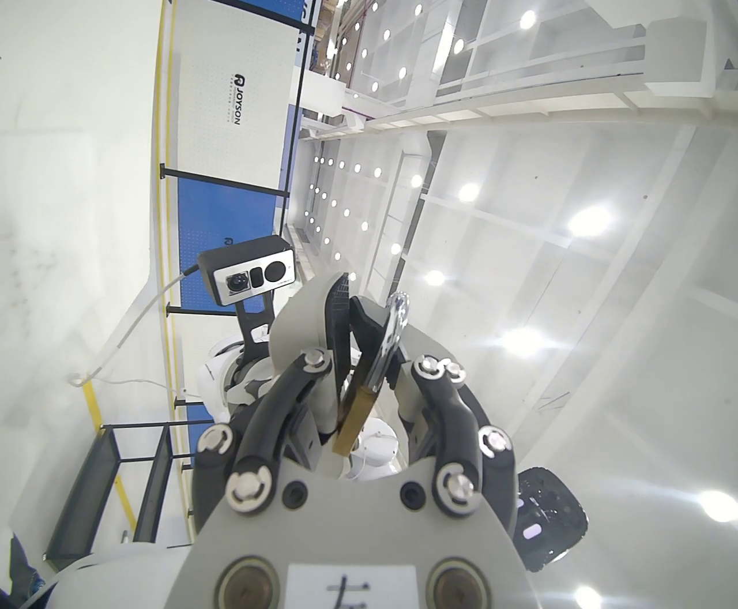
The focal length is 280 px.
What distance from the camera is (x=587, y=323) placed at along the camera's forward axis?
4.081 metres

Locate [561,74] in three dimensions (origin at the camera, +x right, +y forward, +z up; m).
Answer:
(2.870, 3.588, 3.257)

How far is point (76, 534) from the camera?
1284 millimetres

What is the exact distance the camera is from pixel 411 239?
6677 millimetres

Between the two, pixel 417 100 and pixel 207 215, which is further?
pixel 417 100

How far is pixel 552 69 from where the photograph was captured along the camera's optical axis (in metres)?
3.691

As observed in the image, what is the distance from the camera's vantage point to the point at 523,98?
12.856 ft

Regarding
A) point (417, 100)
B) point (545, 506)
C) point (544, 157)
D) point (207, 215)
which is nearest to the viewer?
point (545, 506)

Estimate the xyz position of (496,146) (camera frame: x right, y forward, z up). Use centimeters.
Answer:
(249.6, 489.6, 287.8)

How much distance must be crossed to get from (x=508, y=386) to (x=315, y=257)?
21.052 feet

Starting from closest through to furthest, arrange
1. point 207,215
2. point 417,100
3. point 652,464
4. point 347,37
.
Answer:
point 207,215 → point 652,464 → point 417,100 → point 347,37

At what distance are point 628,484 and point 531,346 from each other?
225.6 centimetres

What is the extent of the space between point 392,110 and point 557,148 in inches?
158.36

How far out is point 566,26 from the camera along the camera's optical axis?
3443 millimetres

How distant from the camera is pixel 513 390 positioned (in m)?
4.849

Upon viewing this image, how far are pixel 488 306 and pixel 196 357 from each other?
478.1 centimetres

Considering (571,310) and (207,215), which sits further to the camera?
(571,310)

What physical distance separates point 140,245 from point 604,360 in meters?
5.257

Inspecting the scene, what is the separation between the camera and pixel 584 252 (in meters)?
4.118

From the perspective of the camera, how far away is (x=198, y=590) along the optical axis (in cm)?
4.3

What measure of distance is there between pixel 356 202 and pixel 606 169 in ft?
18.901

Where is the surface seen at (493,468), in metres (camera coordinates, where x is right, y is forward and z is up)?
(0.033, 0.067, -0.041)

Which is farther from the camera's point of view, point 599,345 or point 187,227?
point 599,345
